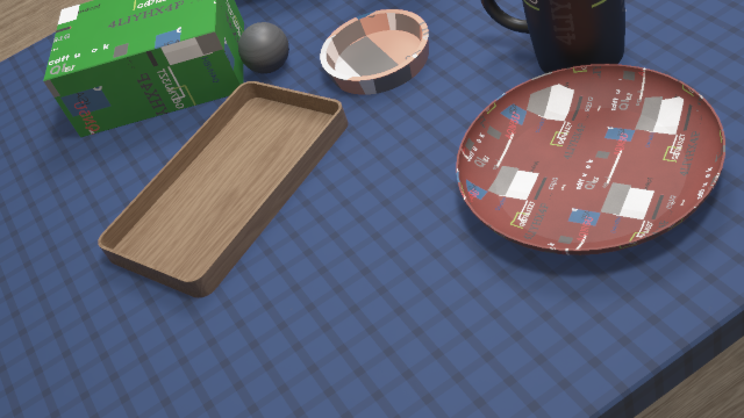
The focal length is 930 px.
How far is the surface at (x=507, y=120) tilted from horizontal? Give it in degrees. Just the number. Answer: 35
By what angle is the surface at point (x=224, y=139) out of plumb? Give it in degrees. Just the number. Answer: 90
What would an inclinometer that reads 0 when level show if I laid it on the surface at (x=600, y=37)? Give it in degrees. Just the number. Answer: 87
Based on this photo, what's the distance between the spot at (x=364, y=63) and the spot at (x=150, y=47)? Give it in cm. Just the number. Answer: 17.3
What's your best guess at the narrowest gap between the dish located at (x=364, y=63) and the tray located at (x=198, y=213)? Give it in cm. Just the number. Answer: 2.3
